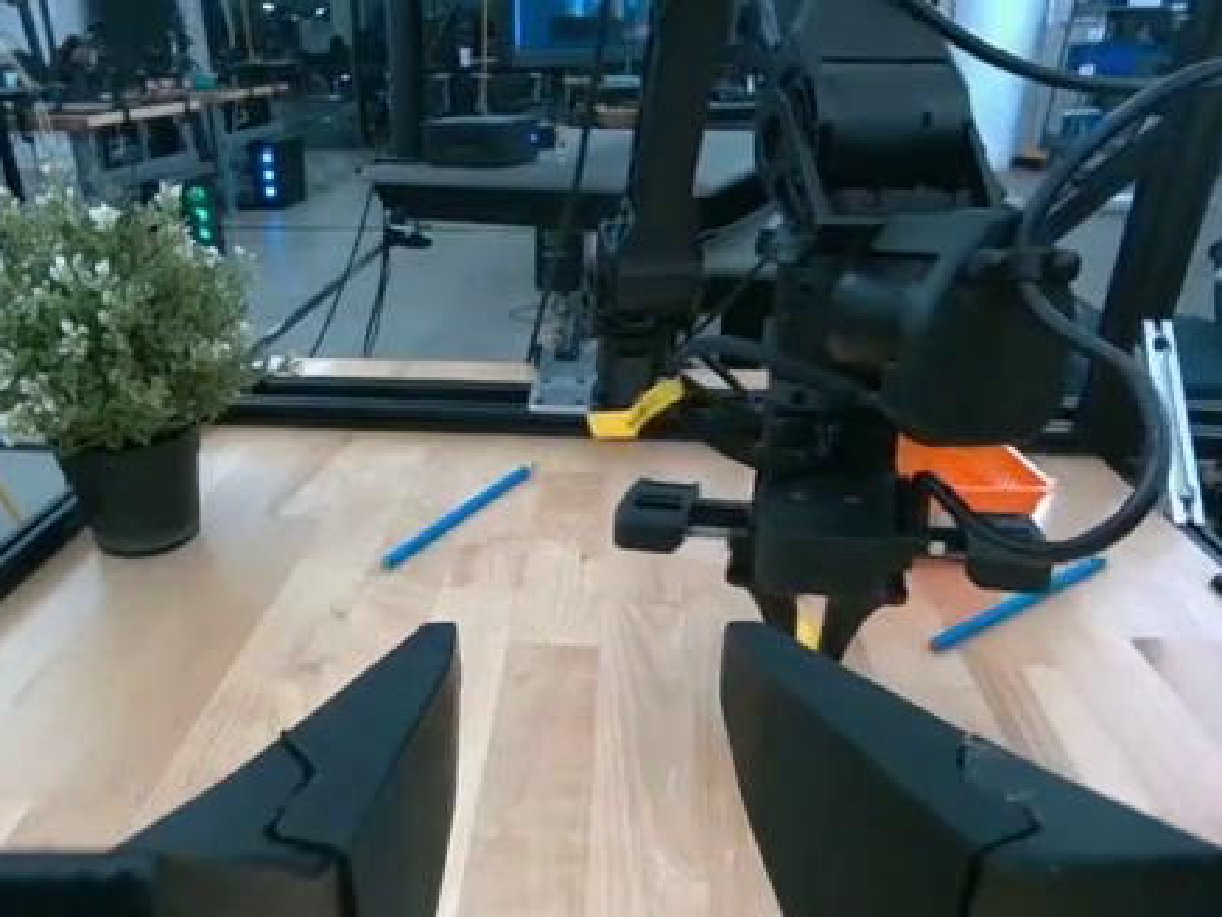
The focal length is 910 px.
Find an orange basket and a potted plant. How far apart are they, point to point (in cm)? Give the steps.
Orange basket: at (1008, 490), depth: about 51.8 cm
Potted plant: at (96, 359), depth: about 47.3 cm
Gap across the image: about 50.8 cm
Depth gap = 51.8 - 47.3 = 4.5 cm
Total distance = sqrt(gap across the image^2 + depth gap^2) = sqrt(50.8^2 + 4.5^2) = 51.0 cm
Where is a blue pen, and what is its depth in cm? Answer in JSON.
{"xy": [1002, 613], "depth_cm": 49.7}
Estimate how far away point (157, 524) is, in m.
0.559
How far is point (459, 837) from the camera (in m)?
0.365
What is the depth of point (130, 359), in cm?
47.1
